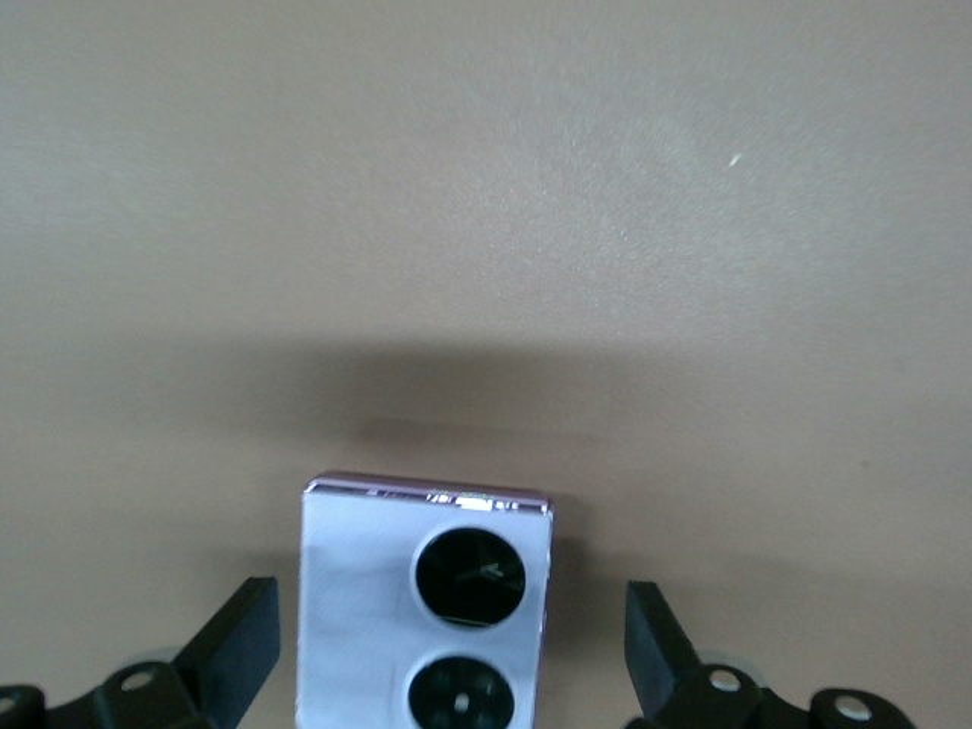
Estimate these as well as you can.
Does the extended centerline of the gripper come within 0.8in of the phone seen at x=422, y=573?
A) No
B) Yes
B) Yes
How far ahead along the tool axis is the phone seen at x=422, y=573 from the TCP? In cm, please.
0.7cm
